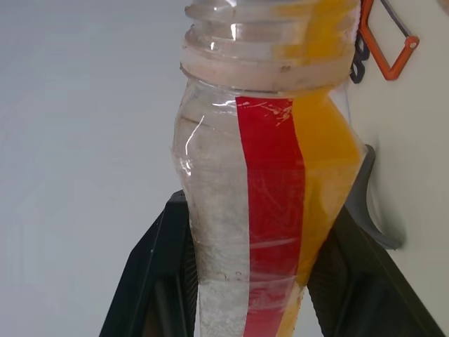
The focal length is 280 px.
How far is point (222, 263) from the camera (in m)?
0.069
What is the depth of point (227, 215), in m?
0.060
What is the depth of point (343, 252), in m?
0.061
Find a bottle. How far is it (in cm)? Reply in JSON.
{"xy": [285, 182], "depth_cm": 5.5}
